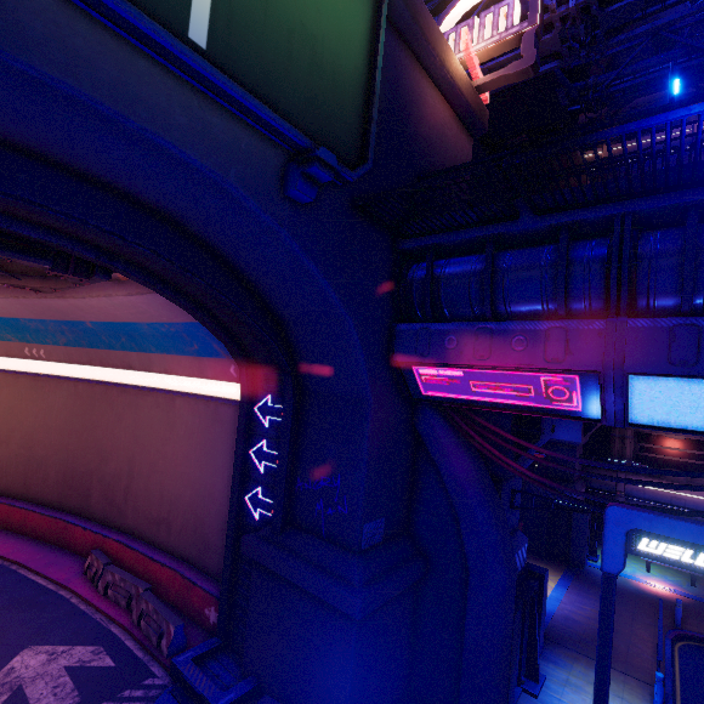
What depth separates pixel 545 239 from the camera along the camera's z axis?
8921 millimetres

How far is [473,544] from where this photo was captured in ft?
32.1

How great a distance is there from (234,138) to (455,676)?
13448 mm

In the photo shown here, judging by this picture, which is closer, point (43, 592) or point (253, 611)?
point (253, 611)

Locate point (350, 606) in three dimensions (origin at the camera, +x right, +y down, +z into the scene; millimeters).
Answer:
(-39, 5746, 8540)

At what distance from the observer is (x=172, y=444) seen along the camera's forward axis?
623 inches

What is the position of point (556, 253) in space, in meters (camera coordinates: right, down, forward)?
(4.30, -2.06, 8.18)

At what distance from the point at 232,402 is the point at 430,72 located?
39.9 ft

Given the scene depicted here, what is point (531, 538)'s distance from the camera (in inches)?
856

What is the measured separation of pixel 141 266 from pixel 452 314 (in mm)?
7855

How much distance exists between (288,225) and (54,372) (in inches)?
759

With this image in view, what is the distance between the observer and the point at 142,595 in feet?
42.8

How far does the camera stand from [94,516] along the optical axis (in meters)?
17.7

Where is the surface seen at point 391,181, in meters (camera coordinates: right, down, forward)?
(1.02, -4.34, 10.11)

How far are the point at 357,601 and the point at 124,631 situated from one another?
947 cm

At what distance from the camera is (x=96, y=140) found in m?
5.89

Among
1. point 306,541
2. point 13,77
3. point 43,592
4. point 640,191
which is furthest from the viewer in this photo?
point 43,592

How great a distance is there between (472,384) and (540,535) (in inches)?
680

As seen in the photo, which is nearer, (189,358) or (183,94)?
(183,94)

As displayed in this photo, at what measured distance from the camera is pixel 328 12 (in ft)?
23.9

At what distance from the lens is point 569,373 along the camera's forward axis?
7682 mm

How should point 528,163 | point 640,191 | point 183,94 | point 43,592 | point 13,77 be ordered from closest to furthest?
point 13,77
point 183,94
point 640,191
point 43,592
point 528,163

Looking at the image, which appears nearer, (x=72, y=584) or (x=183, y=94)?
(x=183, y=94)
